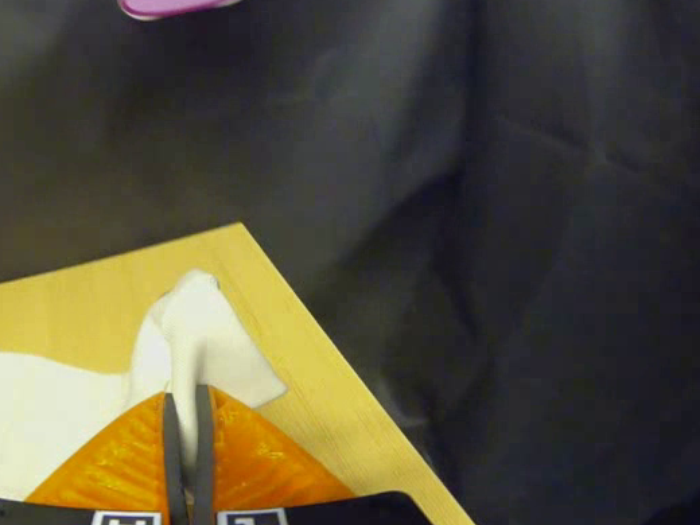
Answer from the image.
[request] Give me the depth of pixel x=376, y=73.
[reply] Depth: 56.7 cm.
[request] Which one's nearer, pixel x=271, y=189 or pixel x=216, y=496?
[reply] That's pixel x=216, y=496.
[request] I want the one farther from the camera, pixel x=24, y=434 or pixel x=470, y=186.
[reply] pixel x=470, y=186
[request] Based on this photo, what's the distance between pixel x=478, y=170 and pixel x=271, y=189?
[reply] I'd say 32.8 cm.
